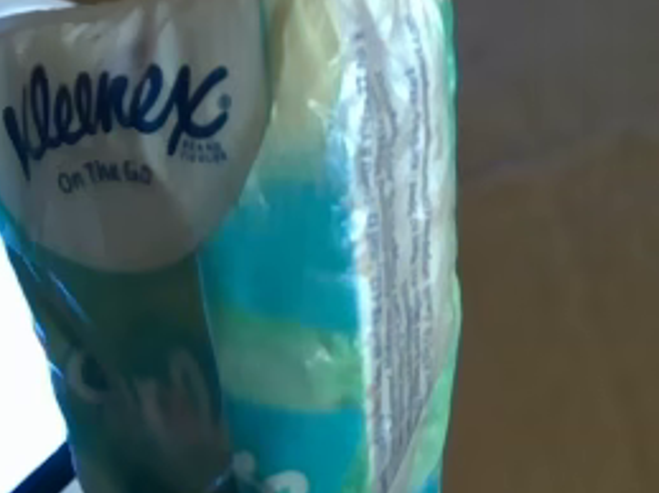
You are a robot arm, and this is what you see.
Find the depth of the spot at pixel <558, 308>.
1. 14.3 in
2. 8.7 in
2
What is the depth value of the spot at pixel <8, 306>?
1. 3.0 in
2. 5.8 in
2
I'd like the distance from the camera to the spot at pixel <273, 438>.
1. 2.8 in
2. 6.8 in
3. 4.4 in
1
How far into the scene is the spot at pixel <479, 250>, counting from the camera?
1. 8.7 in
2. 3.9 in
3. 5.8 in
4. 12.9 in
1
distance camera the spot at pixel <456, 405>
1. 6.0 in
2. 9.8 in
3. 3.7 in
2
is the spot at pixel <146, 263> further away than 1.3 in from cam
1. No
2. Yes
2
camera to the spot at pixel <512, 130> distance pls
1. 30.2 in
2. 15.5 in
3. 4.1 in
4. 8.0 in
4
